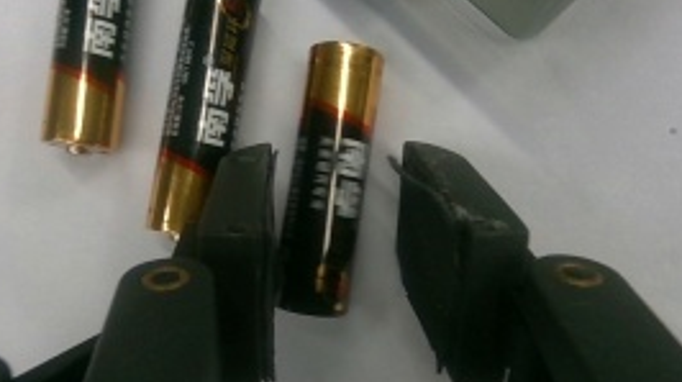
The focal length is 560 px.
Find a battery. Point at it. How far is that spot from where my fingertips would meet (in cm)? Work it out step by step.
Where the fingertips would meet: at (340, 245), depth ≈ 11.2 cm
Battery: at (83, 111), depth ≈ 10.3 cm
Ahead = object depth - fingertip depth = 10.3 - 11.2 = -0.9 cm
Right of the fingertips ≈ -4.8 cm
Down from the fingertips ≈ -2.5 cm
Distance = √(ahead² + right² + down²) = √((-0.9)² + (-4.8)² + (-2.5)²) = 5.5 cm
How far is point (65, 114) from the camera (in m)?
0.10
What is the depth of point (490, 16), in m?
0.10
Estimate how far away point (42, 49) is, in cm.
11.6
